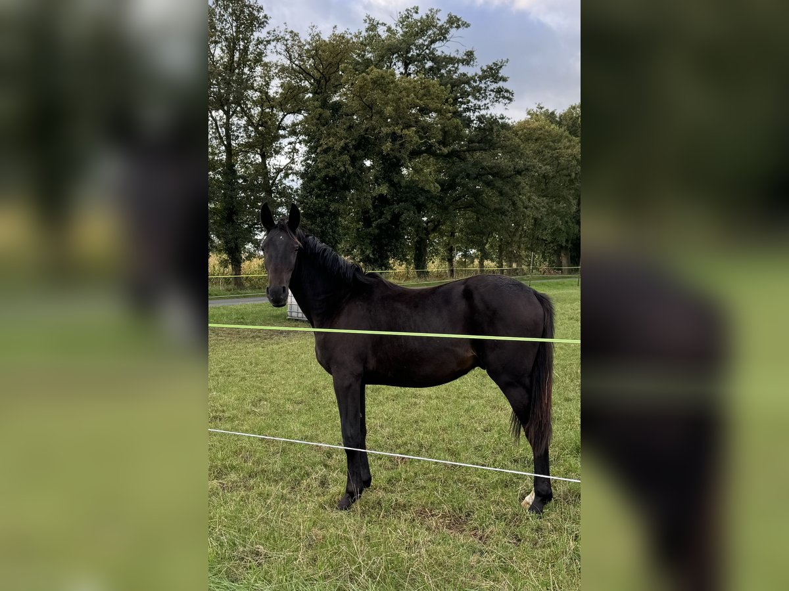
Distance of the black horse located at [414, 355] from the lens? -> Roughly 140.8 inches.
